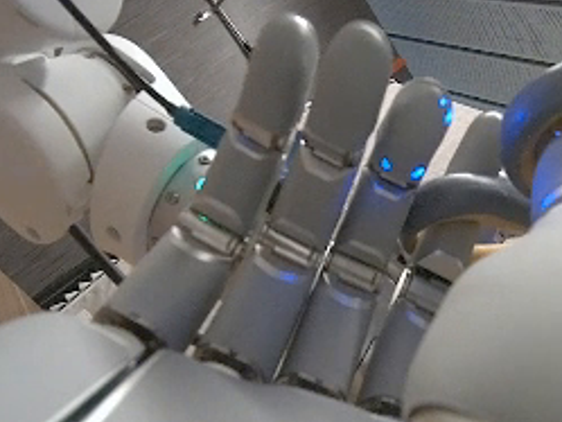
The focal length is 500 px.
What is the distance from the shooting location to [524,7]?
1689 mm

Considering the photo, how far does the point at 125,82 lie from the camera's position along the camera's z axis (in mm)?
259

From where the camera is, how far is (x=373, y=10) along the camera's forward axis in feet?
7.934

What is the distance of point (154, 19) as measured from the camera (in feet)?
6.956

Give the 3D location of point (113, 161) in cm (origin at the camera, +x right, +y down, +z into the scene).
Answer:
(-7.0, -1.9, 24.4)

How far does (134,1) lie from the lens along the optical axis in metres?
2.114

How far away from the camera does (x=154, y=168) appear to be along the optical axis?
236mm

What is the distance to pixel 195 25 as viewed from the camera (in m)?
2.154

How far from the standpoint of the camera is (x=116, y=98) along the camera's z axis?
255 millimetres

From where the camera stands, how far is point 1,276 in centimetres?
90.2

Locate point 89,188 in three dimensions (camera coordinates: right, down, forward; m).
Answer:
(-0.083, -0.008, 0.251)
